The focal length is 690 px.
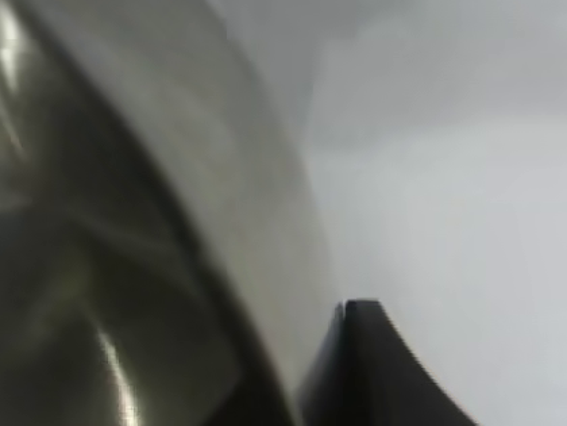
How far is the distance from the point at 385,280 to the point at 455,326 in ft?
0.09

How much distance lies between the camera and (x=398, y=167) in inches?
8.93

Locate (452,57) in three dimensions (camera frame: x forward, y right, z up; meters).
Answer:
(0.213, 0.053, 0.049)

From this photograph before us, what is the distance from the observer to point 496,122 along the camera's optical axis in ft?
0.70

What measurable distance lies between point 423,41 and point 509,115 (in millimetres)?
36

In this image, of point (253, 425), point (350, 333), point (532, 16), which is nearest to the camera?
point (253, 425)

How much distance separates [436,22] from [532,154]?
5.1 centimetres

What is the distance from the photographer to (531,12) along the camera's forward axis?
0.20m

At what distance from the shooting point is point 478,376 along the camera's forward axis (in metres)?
0.23

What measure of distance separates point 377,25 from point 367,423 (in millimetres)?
161

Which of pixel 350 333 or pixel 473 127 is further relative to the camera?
pixel 473 127

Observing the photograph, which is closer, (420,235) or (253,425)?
(253,425)

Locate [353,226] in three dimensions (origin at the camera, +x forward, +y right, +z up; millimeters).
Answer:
(236, 24, -5)

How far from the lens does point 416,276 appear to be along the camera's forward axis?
0.23 metres

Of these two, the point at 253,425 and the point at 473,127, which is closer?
the point at 253,425

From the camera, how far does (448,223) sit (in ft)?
0.74

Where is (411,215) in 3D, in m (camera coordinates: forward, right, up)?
(0.229, 0.043, -0.001)

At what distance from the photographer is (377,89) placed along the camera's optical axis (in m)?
0.22

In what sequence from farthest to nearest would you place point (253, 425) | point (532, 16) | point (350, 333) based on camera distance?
1. point (532, 16)
2. point (350, 333)
3. point (253, 425)

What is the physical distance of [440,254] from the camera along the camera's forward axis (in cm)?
22.9

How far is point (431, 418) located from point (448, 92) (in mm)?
152

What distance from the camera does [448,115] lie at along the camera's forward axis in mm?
217
